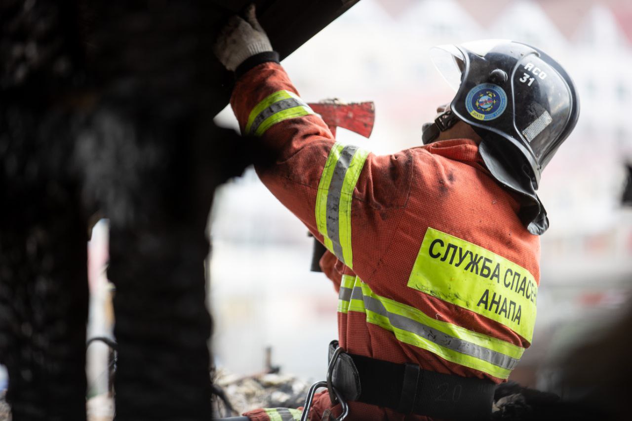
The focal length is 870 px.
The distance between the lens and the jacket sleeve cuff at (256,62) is 1.62 m.
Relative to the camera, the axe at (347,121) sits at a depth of 2.12 m.
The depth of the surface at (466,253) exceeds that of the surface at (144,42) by 0.63 m.
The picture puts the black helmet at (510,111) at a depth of 1.85 m.
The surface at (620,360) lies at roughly 0.98 m from the camera.
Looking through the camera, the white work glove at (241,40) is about 1.54 m away.
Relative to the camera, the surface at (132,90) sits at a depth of 1.06 m.
